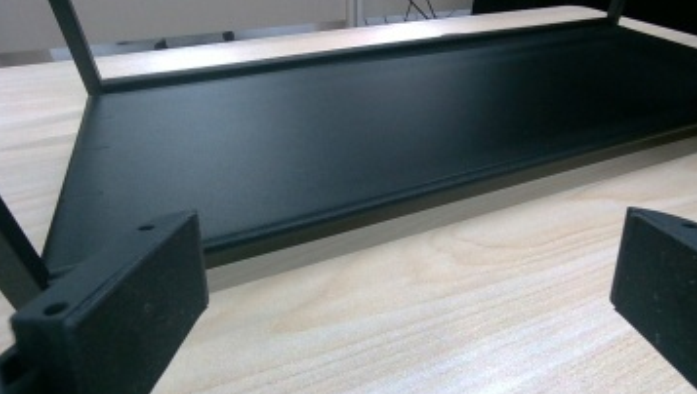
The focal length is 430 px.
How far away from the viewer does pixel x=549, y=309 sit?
around 0.6 ft

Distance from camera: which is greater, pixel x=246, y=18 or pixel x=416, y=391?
pixel x=246, y=18

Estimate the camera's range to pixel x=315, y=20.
around 5.0 ft

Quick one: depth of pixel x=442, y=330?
around 0.6 ft

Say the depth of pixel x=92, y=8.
around 4.3 ft

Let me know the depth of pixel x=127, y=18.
around 4.4 ft

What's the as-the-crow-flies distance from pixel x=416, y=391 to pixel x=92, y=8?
around 5.1 ft

